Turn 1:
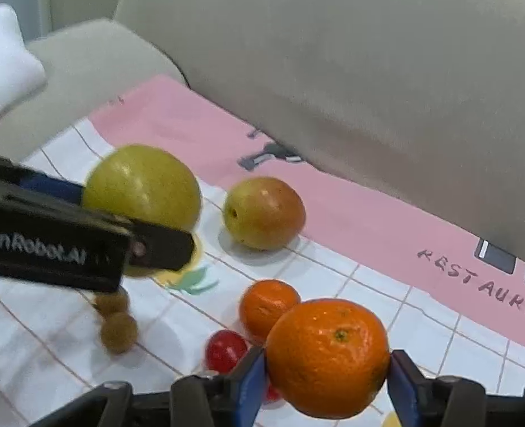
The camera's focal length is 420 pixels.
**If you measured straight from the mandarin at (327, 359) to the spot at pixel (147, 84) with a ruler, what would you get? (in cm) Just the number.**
51.6

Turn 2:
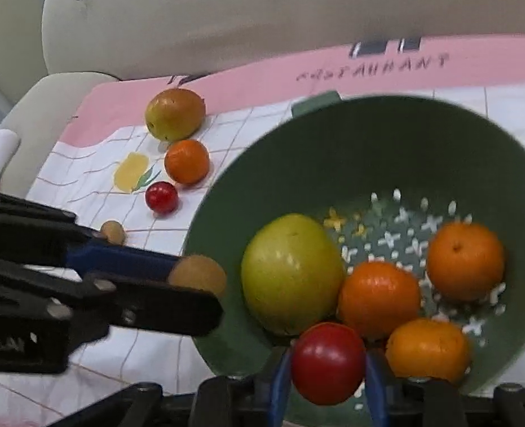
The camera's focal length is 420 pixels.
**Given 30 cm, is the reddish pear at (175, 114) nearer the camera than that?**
No

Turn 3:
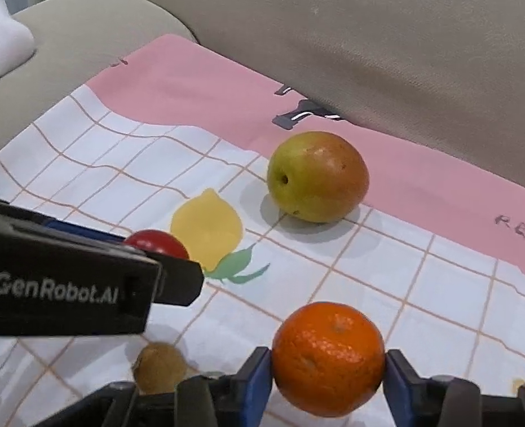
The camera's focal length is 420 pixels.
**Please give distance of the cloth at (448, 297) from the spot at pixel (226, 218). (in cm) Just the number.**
15.5

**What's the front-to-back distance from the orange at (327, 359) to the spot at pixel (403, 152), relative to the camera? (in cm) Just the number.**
24.0

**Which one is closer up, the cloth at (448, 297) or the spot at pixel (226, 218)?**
cloth at (448, 297)

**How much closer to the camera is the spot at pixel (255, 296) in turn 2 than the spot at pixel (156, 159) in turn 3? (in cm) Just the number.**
9.6

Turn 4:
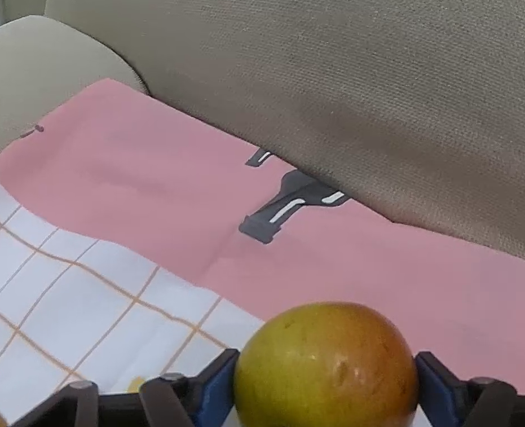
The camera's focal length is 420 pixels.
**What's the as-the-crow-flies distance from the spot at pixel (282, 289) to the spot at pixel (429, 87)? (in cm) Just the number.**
15.7

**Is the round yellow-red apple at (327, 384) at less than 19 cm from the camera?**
Yes

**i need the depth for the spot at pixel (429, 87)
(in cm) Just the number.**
24.7

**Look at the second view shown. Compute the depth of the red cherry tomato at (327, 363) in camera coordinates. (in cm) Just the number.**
13.5

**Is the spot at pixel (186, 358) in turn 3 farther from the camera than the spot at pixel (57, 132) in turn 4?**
No

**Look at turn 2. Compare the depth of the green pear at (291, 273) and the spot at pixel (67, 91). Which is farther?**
spot at pixel (67, 91)

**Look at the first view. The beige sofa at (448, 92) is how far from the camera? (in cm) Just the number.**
40.1

